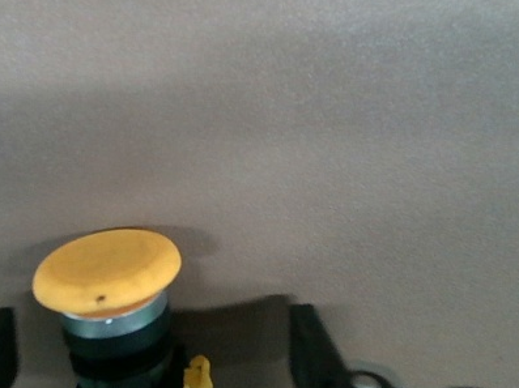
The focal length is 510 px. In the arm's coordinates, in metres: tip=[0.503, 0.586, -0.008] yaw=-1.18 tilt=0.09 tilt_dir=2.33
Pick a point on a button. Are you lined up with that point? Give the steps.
Button: at (107, 277)
Spot straight below the gripper: (152, 316)
Gap right in the image ≈ -0.008 m
Gap up in the image ≈ 0.026 m
Image right, in the arm's axes = (cos(yaw), sin(yaw)) = (cos(-1.18), sin(-1.18)) = (0.381, -0.925)
Image up, in the arm's axes = (-sin(yaw), cos(yaw)) = (0.925, 0.381)
Move = gap right × image right + gap up × image up = -0.008 × (0.381, -0.925) + 0.026 × (0.925, 0.381) = (0.021, 0.017) m
New position = tip + move = (0.503, 0.586) + (0.021, 0.017) = (0.524, 0.603) m
Length of the move = √(0.021² + 0.017²) = 0.027 m
Lined up (within 0.02 m)? 0.027 ≥ 0.02, so no
